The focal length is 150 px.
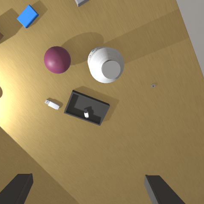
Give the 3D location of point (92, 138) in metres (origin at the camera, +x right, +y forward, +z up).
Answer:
(-0.032, 0.482, -0.118)

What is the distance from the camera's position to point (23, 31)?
34.8 centimetres

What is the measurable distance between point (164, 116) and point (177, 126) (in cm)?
5.9

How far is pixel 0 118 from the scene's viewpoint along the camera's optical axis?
420 millimetres

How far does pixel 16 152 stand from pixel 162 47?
0.539 m

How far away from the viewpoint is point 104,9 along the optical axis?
14.00 inches

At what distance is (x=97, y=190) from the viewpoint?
1.874ft

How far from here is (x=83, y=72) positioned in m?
0.403

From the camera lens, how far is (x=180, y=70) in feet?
1.425

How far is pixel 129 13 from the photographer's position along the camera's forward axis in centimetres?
36.6

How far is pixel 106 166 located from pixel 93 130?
155 mm

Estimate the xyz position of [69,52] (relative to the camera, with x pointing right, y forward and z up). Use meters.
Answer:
(-0.085, 0.380, 0.127)

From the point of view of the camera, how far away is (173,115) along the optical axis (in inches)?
19.16

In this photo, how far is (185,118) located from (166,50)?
0.225 m

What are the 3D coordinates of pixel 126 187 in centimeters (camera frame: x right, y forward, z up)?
(9.2, 58.1, -33.0)

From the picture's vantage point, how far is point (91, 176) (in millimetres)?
540
